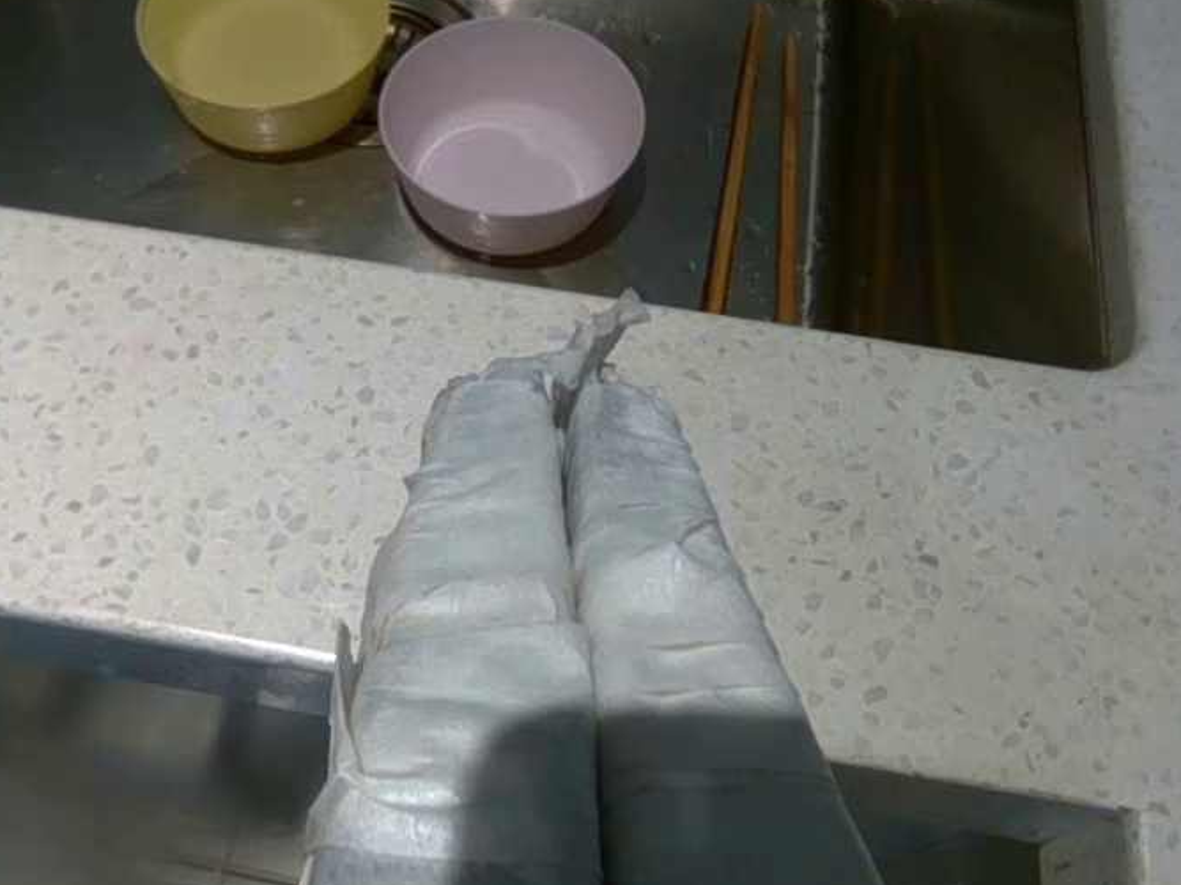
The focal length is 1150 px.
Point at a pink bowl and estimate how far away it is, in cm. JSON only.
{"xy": [509, 101], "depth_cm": 55.5}
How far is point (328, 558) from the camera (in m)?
0.240
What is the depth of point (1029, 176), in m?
0.324
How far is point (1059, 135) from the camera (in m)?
0.310
